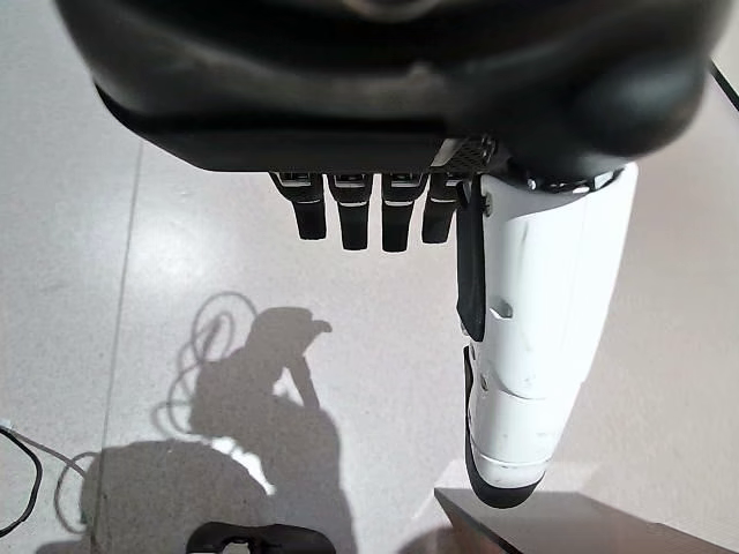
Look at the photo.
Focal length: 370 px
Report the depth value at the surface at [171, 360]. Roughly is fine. Roughly 52 cm.
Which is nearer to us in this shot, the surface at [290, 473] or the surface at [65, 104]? That's the surface at [290, 473].
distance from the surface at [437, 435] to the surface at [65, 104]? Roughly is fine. About 79 cm, straight-line.
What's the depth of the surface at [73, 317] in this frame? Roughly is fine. Somewhere near 50 cm.
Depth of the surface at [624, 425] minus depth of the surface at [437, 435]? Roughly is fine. Something like 9 cm.
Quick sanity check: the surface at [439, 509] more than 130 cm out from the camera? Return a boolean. false
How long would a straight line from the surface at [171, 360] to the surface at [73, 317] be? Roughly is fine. My estimate is 14 cm.
